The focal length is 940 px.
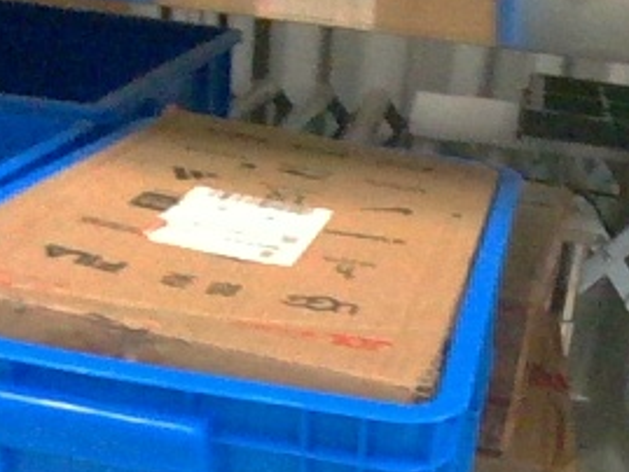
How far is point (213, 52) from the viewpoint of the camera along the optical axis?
3.648 feet

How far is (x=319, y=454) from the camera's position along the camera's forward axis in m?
0.410

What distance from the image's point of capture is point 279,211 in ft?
2.119

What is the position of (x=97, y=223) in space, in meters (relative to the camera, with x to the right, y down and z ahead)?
(-0.131, -0.006, 0.600)

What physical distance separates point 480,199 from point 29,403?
37.6 centimetres

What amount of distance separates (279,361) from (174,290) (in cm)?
9.8

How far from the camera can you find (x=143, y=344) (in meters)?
0.459

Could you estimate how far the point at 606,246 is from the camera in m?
1.292

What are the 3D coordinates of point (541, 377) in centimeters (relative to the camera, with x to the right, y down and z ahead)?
(25.3, 15.9, 102.2)

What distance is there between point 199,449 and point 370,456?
0.244 ft

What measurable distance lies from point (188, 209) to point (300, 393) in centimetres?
25.4

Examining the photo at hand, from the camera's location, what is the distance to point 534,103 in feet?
4.915

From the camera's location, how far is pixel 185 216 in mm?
627

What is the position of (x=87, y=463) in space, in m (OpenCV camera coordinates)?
(-0.105, 0.107, 0.445)

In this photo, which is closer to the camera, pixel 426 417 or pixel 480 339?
pixel 426 417

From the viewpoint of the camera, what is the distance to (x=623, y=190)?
1.365 m

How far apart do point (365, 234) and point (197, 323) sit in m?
0.174

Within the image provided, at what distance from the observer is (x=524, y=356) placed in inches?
33.43

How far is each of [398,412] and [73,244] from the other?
251mm

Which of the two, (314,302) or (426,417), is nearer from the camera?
(426,417)
